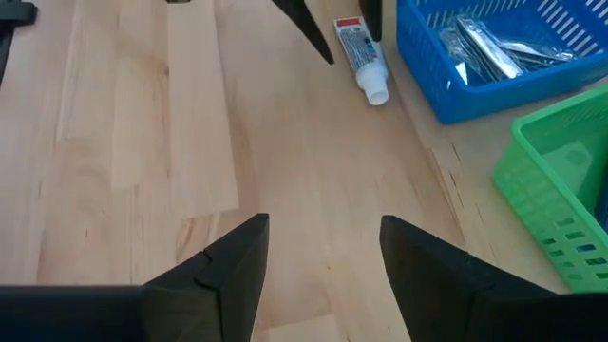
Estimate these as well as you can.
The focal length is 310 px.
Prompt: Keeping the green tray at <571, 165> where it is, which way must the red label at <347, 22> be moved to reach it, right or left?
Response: right

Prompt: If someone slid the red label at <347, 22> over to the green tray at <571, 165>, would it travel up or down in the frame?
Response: down

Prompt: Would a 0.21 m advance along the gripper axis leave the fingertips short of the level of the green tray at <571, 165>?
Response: Nope.

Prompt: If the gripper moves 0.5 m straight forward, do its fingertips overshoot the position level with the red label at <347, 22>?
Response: Yep.

